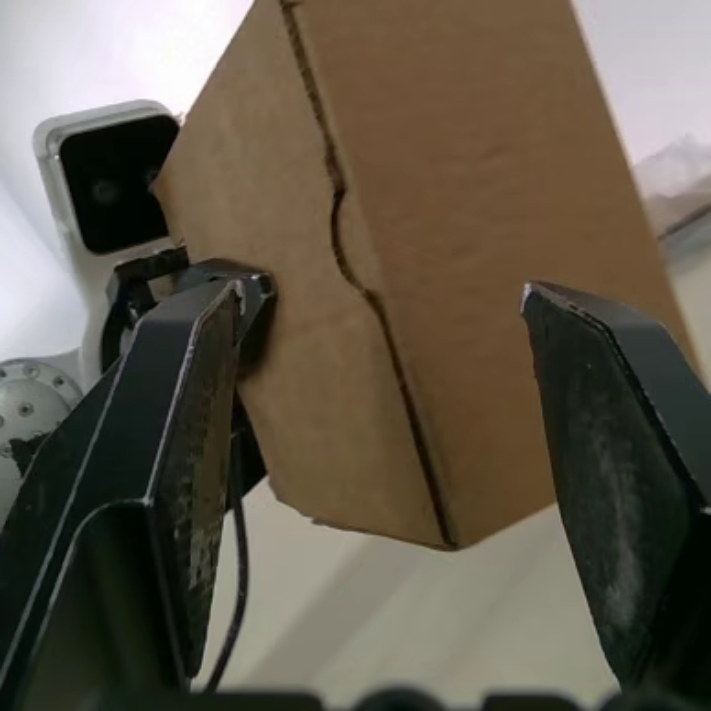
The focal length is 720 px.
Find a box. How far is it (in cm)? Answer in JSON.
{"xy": [396, 143], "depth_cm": 11.2}
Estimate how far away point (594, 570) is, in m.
0.078
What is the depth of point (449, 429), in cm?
10.8
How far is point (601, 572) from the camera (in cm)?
7.6
